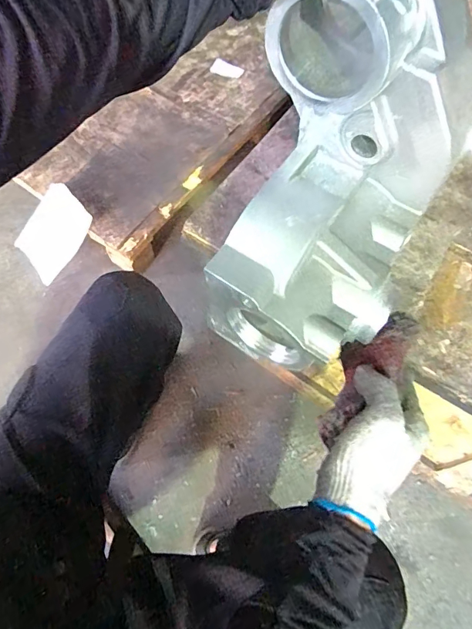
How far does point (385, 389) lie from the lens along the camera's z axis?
36.8 centimetres

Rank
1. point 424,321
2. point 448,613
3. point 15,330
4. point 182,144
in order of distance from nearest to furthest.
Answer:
1. point 424,321
2. point 448,613
3. point 15,330
4. point 182,144

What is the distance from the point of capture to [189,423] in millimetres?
1018

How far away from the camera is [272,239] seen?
0.38 metres

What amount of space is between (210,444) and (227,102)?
0.98m

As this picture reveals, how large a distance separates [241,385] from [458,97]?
0.80 meters

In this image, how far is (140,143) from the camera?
121.2 centimetres

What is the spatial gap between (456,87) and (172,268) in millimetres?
895

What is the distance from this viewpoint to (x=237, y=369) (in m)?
1.06

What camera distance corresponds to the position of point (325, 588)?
33.3 centimetres

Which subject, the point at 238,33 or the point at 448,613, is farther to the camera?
the point at 238,33

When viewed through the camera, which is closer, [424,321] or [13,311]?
[424,321]

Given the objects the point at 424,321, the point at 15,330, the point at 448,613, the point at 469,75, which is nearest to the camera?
the point at 469,75

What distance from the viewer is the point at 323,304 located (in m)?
0.39

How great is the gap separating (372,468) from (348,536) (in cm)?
5.3

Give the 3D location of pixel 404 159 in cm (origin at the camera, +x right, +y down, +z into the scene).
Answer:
(15.1, -14.1, 39.3)

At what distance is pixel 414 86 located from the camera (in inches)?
13.21

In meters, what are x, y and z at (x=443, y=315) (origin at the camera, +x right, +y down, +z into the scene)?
(0.249, -0.001, 0.541)

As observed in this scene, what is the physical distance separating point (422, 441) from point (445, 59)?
0.30 m

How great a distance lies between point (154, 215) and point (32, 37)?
867 mm

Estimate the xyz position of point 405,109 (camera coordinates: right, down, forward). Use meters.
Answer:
(0.139, -0.170, 0.355)

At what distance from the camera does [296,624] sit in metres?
0.33

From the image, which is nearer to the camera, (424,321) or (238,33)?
(424,321)
